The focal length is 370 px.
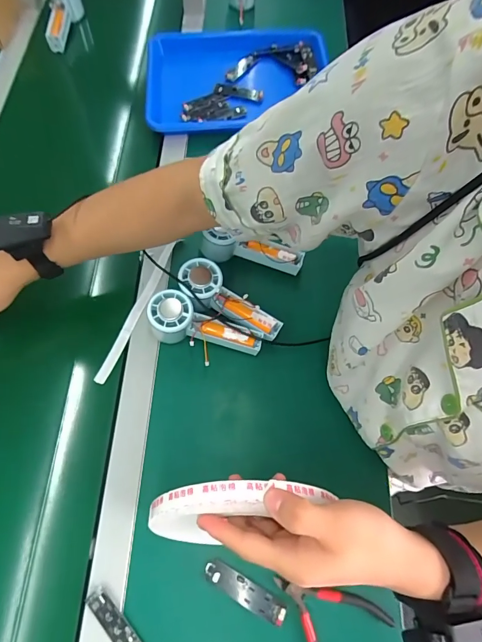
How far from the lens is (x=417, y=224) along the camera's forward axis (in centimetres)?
26.8

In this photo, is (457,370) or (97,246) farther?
(97,246)

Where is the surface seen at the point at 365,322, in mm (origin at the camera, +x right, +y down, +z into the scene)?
(108, 1, 330)

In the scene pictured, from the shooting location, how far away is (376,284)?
0.299 m

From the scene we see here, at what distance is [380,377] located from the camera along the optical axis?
0.373m

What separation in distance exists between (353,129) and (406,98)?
36mm

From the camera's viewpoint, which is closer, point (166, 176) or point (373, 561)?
point (373, 561)

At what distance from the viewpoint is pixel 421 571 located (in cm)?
26.8

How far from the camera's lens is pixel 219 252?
0.528m

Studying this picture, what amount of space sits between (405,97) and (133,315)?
39.6 centimetres

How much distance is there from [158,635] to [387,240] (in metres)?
0.449

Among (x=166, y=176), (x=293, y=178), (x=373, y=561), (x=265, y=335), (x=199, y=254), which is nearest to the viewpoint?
(x=373, y=561)

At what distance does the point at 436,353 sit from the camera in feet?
0.963

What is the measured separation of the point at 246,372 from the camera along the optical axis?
50.7 cm

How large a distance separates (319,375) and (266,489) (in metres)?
0.261

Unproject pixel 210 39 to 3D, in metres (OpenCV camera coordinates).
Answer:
(-0.061, -0.557, 0.745)

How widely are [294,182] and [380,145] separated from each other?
8.3 cm

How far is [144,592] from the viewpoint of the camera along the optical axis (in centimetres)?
39.5

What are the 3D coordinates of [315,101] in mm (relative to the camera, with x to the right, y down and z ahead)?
(53, -159, 277)

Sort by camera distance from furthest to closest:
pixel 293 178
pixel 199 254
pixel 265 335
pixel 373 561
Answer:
pixel 199 254 → pixel 265 335 → pixel 293 178 → pixel 373 561

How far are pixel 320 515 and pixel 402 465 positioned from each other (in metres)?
0.232

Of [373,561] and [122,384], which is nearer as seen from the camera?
[373,561]

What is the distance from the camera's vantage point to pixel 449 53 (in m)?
0.206
